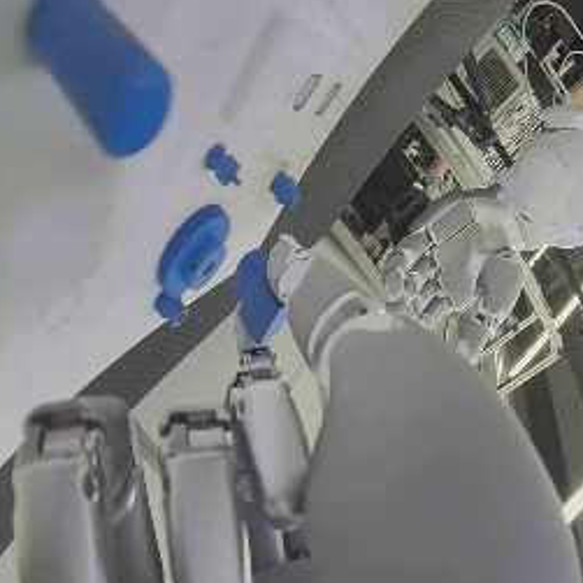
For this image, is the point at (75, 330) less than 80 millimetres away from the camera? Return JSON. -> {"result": false}
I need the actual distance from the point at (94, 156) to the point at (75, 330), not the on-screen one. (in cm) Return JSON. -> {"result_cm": 9.4}
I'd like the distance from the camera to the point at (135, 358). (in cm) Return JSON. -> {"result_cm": 28.1}
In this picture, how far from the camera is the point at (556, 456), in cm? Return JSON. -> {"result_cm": 191.1}
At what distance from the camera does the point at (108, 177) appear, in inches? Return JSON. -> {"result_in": 4.7}
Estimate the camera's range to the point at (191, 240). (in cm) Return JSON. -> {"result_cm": 20.5}
